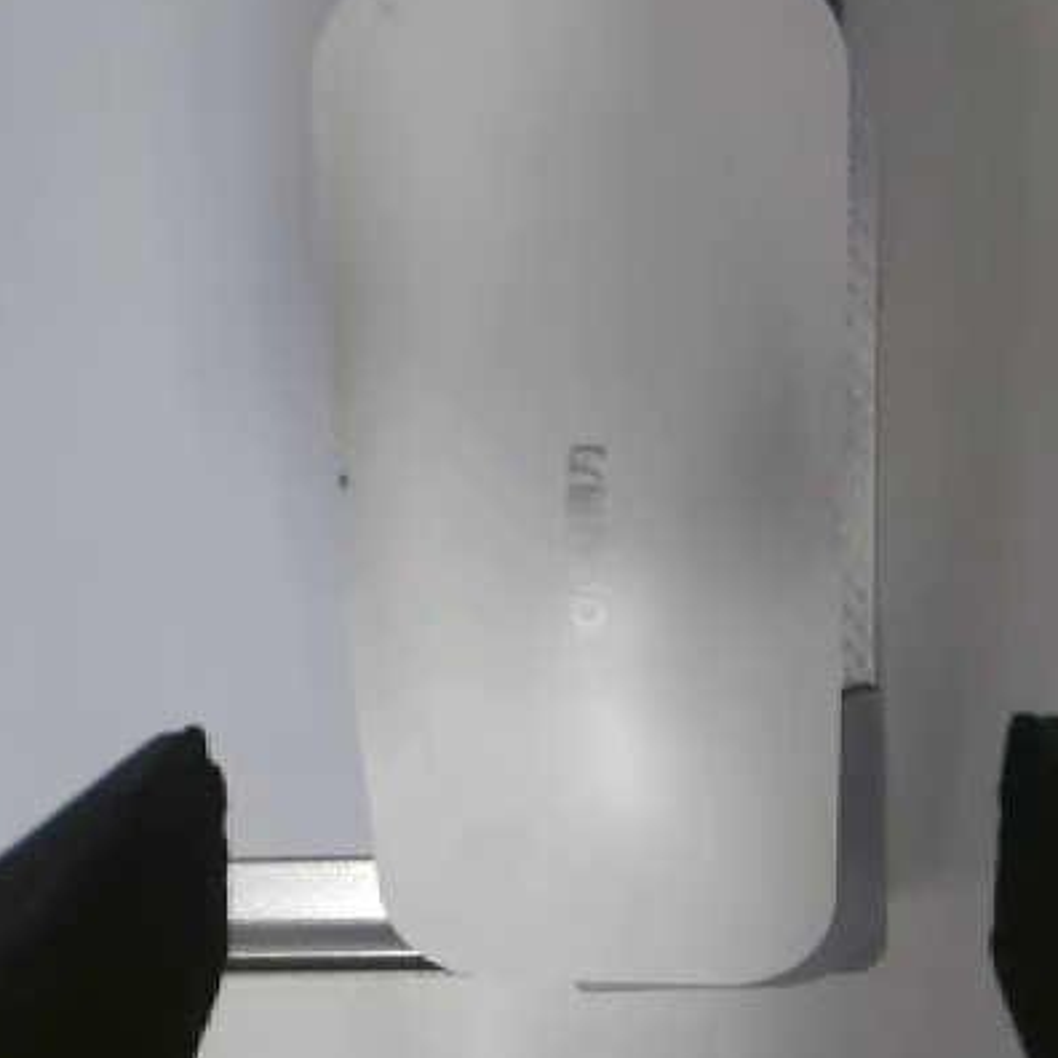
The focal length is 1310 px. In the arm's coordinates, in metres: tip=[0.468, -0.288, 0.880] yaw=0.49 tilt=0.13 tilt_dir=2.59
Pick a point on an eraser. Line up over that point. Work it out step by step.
Eraser: pixel (589, 450)
Going straight down, the gripper lands at: (622, 616)
Error right in the image ≈ -0.005 m
Error up in the image ≈ 0.021 m
Image right, in the arm's axes = (cos(yaw), sin(yaw)) = (cos(0.49), sin(0.49)) = (0.882, 0.471)
Image up, in the arm's axes = (-sin(yaw), cos(yaw)) = (-0.471, 0.882)
Move = error right × image right + error up × image up = -0.005 × (0.882, 0.471) + 0.021 × (-0.471, 0.882) = (-0.014, 0.016) m
Target = tip + move = (0.468, -0.288) + (-0.014, 0.016) = (0.454, -0.272) m
Length of the move = √((-0.014)² + 0.016²) = 0.021 m
Lined up before the move (within 0.02 m)? 0.021 ≥ 0.02, so no
